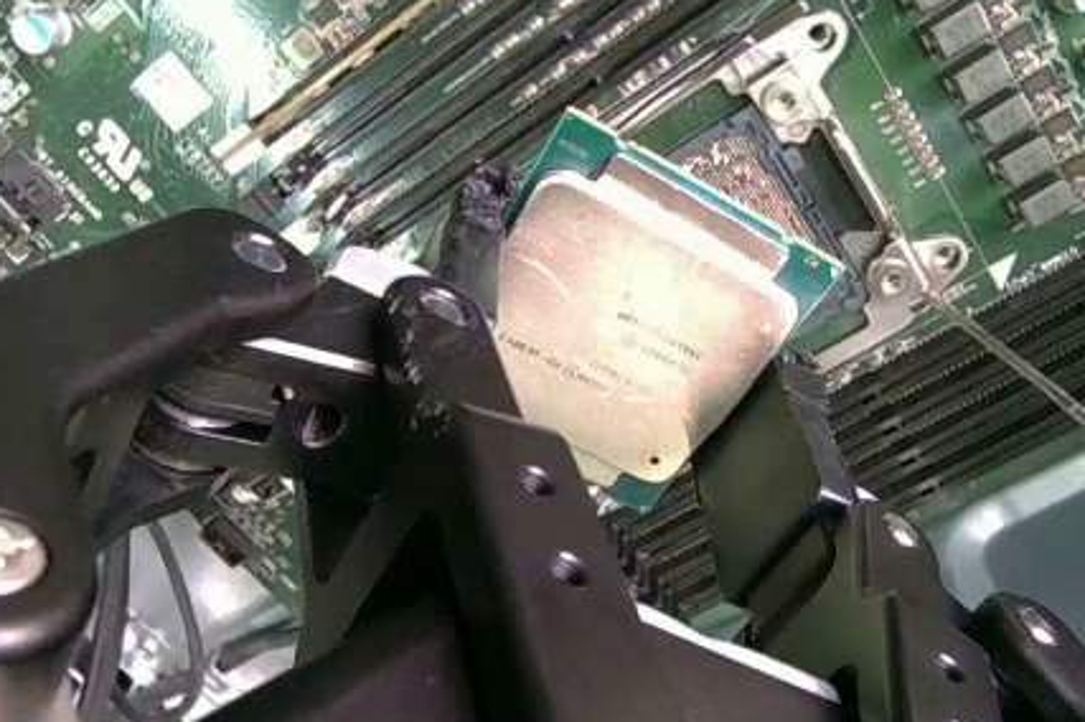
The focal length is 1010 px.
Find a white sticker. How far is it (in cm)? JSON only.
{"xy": [168, 90], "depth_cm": 20.9}
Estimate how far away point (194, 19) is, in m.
0.202
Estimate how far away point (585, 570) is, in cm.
8.1
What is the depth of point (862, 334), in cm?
22.5
